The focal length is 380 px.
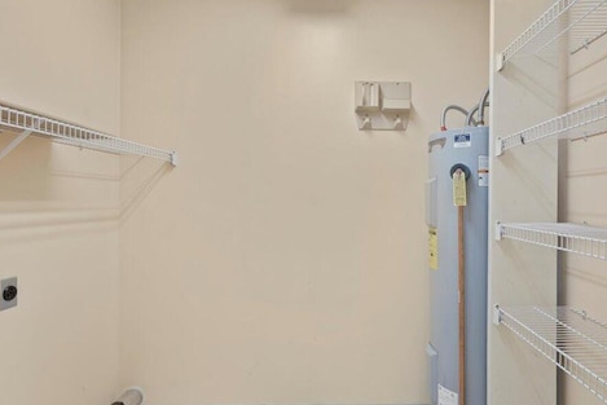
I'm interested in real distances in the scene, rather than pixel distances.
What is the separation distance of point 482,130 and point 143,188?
1821 millimetres

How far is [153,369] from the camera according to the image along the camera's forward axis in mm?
2212

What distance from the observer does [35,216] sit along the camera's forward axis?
1685 mm

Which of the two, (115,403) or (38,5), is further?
(115,403)

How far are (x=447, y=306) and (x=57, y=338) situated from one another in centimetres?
174

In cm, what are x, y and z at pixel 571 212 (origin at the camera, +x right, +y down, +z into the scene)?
(111, 4, 144)

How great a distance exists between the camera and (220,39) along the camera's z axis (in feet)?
7.29

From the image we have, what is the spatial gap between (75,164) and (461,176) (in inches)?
70.5

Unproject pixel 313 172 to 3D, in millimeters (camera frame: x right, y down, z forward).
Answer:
(68, -169, 2150)

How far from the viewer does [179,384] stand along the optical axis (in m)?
2.19

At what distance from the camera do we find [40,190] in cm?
171

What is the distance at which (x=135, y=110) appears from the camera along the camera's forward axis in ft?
7.40

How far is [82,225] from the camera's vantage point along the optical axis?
197cm

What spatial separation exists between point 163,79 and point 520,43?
1.85 m

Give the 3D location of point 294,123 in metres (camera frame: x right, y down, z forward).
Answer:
(-0.04, -0.45, 2.17)

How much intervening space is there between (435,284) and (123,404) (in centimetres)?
172

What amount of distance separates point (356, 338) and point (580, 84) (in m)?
1.64

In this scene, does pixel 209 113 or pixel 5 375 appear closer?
pixel 5 375

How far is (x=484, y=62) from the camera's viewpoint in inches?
80.5

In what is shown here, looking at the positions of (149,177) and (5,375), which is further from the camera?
(149,177)

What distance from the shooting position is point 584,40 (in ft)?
4.40
